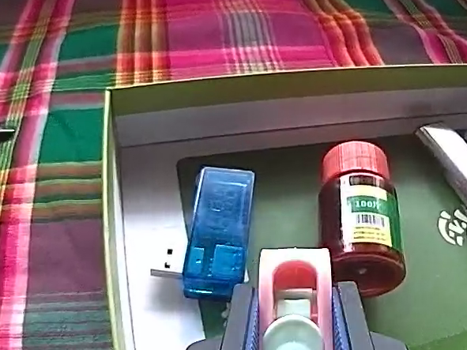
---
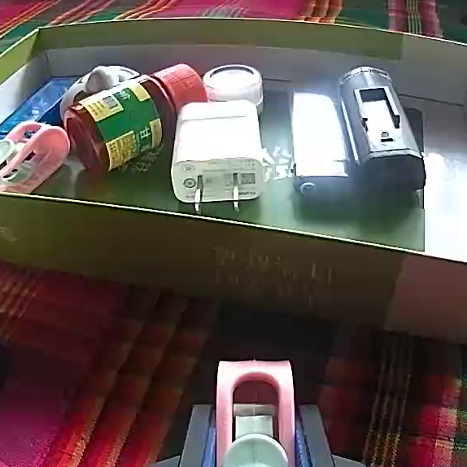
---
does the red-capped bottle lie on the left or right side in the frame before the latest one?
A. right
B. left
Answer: A
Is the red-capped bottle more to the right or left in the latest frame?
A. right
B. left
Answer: B
